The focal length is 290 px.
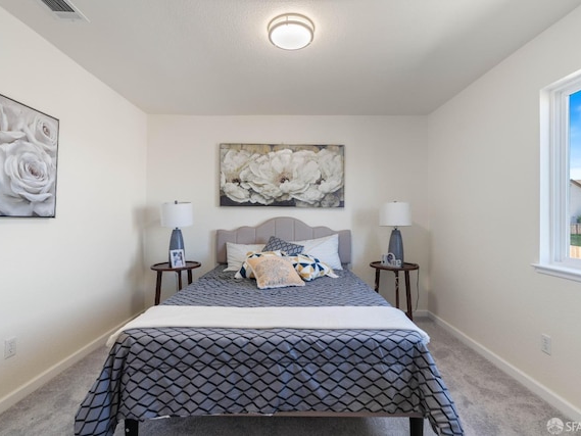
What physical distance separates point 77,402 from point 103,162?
197cm

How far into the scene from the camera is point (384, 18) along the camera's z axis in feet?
5.88

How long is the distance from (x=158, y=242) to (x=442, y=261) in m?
3.27

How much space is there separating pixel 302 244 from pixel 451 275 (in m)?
1.57

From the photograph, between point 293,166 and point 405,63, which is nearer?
point 405,63

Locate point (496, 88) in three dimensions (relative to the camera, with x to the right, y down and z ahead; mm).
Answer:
(1664, -1047, 2359)

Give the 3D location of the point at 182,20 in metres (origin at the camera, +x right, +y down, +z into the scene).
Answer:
(-0.68, -1.23, 1.81)

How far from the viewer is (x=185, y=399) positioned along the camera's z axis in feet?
4.67

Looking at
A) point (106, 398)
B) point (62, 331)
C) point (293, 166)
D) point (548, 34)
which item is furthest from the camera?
point (293, 166)

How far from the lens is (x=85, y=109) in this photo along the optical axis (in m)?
2.48

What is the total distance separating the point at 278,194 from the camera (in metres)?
3.47

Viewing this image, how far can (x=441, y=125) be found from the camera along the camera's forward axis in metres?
3.21

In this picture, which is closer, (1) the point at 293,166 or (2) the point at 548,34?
(2) the point at 548,34

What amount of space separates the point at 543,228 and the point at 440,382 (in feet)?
4.52

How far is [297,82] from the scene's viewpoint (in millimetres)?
2623

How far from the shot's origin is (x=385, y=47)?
208 centimetres

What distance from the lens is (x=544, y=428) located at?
5.34 ft

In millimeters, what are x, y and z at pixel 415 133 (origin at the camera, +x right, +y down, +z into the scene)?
(1503, -1023, 3522)

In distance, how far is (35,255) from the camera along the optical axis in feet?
6.63

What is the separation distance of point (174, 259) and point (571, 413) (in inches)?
128

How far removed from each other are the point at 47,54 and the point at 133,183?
1426 mm

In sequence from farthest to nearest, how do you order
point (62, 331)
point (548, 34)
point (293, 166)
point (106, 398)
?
point (293, 166) → point (62, 331) → point (548, 34) → point (106, 398)

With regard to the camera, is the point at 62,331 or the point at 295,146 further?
the point at 295,146
